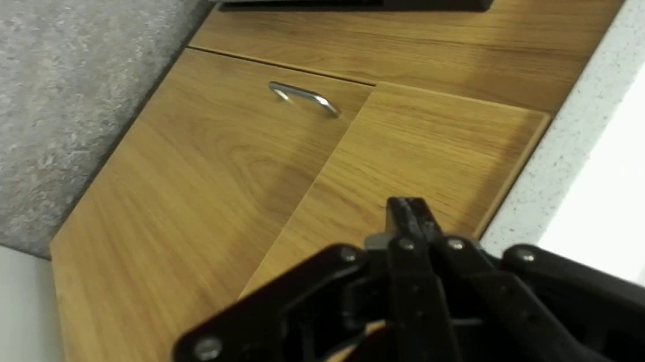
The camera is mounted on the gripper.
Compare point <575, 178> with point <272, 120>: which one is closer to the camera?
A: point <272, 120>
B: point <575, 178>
B: point <575, 178>
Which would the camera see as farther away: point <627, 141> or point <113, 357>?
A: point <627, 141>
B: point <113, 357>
B: point <113, 357>
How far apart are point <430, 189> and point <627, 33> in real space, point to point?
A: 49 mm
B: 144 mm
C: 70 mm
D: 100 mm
B: 144 mm
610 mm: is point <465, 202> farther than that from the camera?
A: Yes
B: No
B: No
